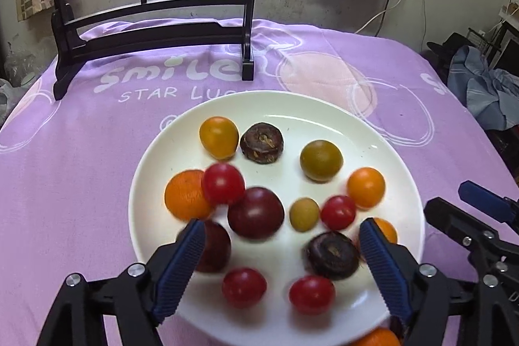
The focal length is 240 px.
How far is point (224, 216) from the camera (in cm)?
19.1
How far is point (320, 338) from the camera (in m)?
0.12
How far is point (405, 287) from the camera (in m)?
0.07
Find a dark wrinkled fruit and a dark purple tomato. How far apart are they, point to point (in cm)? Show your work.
Dark wrinkled fruit: pixel (332, 255), depth ≈ 16.5 cm
Dark purple tomato: pixel (256, 214), depth ≈ 16.8 cm
Gap across the image ≈ 6.4 cm
Depth gap = 16.8 - 16.5 = 0.3 cm
Straight-line distance = sqrt(gap across the image^2 + depth gap^2) = sqrt(6.4^2 + 0.3^2) = 6.4 cm
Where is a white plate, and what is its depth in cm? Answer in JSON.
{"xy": [399, 173], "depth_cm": 22.9}
